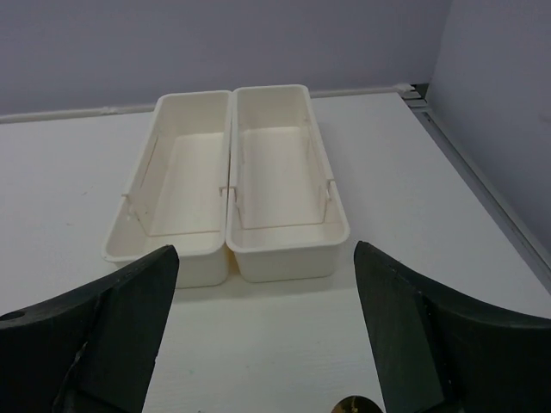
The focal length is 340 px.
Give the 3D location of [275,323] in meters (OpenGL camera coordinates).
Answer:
(-0.001, -0.092, -0.273)

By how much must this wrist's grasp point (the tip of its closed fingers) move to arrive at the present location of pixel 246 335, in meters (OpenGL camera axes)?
(-0.019, -0.080, -0.118)

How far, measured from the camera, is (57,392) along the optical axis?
0.07 m

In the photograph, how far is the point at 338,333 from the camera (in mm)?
265

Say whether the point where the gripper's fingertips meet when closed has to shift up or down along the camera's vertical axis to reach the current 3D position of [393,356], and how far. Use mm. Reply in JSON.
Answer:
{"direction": "down", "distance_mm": 26}

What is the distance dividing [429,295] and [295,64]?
20.67 inches

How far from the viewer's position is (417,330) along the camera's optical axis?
3.41 inches

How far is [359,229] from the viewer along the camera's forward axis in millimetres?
341

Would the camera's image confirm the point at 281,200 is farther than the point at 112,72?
No

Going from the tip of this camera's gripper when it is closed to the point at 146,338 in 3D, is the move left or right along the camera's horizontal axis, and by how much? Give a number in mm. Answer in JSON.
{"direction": "left", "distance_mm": 40}

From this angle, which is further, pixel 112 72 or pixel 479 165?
pixel 112 72

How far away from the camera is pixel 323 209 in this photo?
0.34 meters

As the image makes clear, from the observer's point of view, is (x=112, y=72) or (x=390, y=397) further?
(x=112, y=72)

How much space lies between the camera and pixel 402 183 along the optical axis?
1.275 ft

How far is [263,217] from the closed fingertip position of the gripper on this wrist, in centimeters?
20.7

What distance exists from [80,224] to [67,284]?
8.0 cm

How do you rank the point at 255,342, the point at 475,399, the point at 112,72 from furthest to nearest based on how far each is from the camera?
the point at 112,72
the point at 255,342
the point at 475,399

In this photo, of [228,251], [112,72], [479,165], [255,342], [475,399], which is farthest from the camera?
[112,72]

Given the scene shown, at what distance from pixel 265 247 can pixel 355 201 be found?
14.6 centimetres

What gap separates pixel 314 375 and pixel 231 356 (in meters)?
0.06

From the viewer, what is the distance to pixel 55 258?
332 mm

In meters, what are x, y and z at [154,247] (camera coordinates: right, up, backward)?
(-0.120, -0.038, -0.333)

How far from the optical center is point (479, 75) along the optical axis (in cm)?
43.3

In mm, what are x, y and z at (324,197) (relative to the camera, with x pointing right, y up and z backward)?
(45, 11, -326)

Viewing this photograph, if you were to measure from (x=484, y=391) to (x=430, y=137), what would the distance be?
0.47 m

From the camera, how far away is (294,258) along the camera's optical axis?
0.912 feet

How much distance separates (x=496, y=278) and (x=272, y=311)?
0.20 meters
